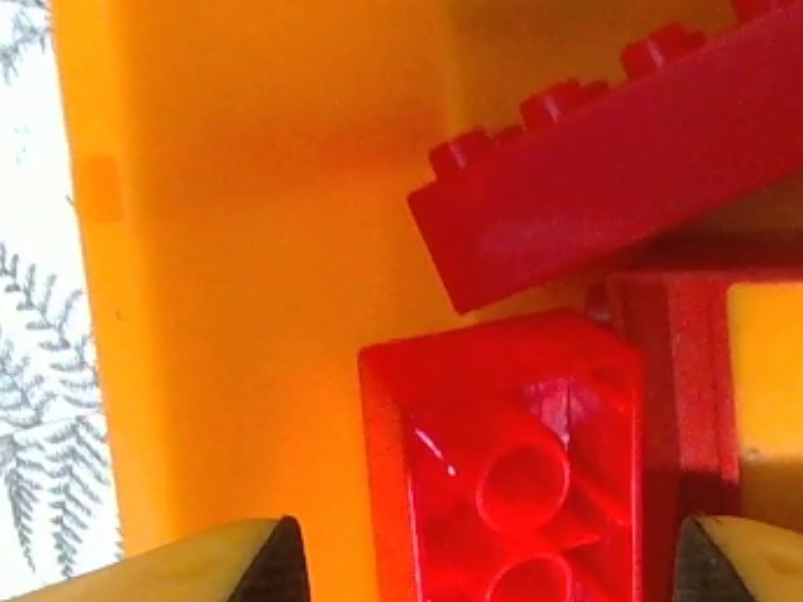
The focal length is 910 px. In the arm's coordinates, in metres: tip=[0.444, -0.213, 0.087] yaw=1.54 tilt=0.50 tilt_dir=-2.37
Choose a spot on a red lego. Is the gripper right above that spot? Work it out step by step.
Red lego: at (503, 425)
Going straight down, the gripper lands at: (550, 484)
Error right in the picture: about -0.005 m
Error up in the picture: about 0.008 m
Picture right, in the arm's axes = (cos(yaw), sin(yaw)) = (cos(1.54), sin(1.54)) = (0.031, 1.000)
Picture up, in the arm's axes = (-sin(yaw), cos(yaw)) = (-1.000, 0.031)
Move = error right * picture right + error up * picture up = -0.005 * (0.031, 1.000) + 0.008 * (-1.000, 0.031) = (-0.008, -0.005) m
Target = tip + move = (0.444, -0.213) + (-0.008, -0.005) = (0.436, -0.218) m
Distance to move = sqrt((-0.008)^2 + (-0.005)^2) = 0.009 m
Lined up (within 0.02 m)? 0.009 < 0.02, so yes
